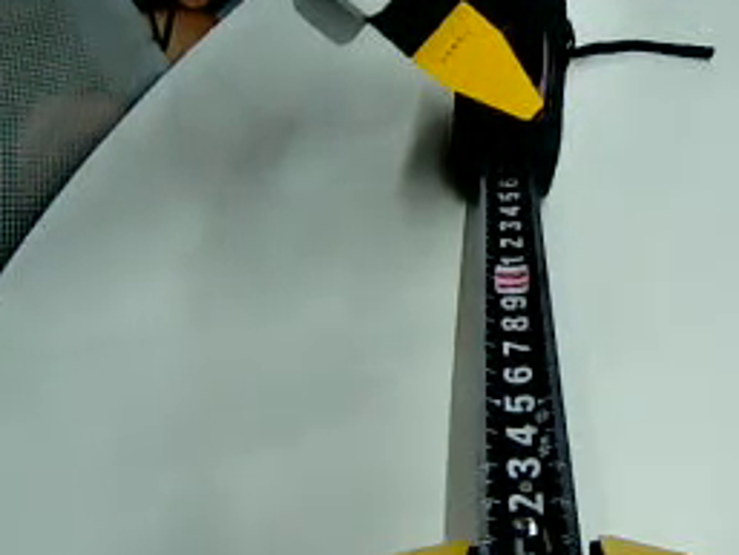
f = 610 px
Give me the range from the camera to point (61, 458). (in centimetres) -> 18.3 cm
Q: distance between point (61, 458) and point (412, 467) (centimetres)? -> 12.0 cm
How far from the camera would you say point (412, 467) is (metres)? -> 0.169 m
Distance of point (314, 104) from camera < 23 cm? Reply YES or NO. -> NO
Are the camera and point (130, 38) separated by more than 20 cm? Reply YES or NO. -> YES
